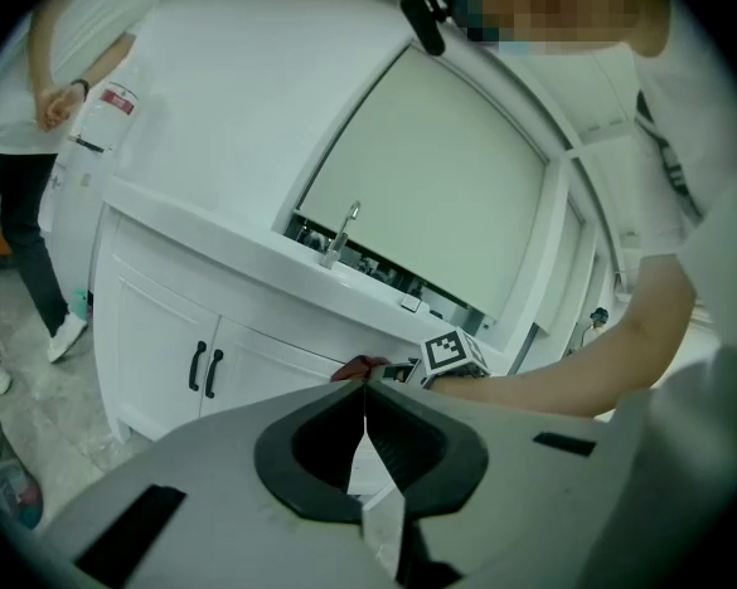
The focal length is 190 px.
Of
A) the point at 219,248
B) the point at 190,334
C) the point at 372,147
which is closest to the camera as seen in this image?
the point at 219,248

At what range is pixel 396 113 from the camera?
840 millimetres

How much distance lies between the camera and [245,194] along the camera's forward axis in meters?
0.61

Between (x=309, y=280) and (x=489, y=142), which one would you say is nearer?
(x=309, y=280)

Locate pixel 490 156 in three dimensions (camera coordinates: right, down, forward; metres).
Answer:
(0.880, -0.969, 1.038)

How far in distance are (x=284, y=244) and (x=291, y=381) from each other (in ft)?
1.64

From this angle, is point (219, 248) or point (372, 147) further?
point (372, 147)

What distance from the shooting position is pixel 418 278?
109.5 centimetres

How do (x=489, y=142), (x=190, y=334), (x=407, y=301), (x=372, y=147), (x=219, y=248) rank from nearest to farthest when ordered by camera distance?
1. (x=219, y=248)
2. (x=190, y=334)
3. (x=407, y=301)
4. (x=372, y=147)
5. (x=489, y=142)

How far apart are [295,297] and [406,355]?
241 mm

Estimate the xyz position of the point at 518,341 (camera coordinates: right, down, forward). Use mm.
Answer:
(1124, 360, 1211)

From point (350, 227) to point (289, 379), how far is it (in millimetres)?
773

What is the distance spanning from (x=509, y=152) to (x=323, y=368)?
1.87 metres

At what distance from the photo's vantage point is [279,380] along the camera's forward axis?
322mm

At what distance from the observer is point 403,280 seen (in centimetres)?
119.0

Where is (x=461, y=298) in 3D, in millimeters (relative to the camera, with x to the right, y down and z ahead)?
(601, 31, 1165)

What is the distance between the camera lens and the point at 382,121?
834mm

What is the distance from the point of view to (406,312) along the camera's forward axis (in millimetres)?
316

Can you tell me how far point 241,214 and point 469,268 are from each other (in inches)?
49.69

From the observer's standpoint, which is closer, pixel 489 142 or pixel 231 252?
pixel 231 252

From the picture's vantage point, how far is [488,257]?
1.16 m

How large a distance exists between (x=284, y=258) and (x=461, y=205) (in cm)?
116.5

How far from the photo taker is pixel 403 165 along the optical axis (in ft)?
3.00
